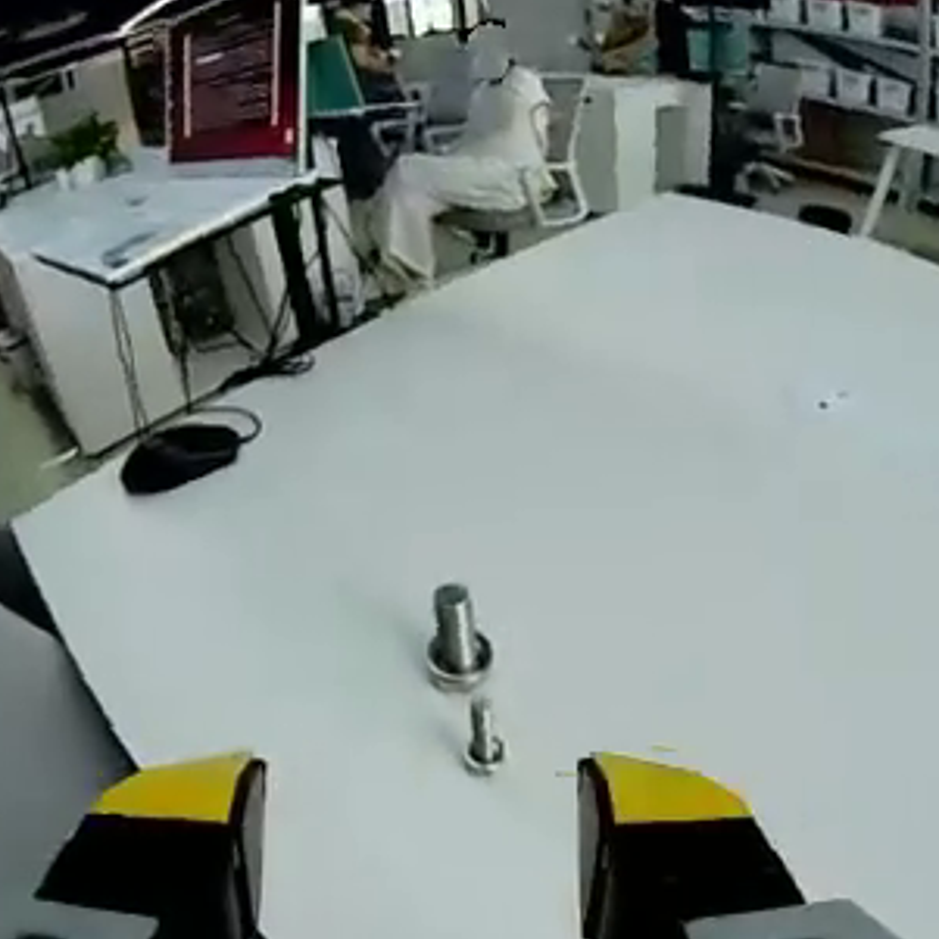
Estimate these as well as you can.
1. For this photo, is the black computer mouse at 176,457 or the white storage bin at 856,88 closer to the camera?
The black computer mouse
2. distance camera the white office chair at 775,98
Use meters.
About 3.621 m
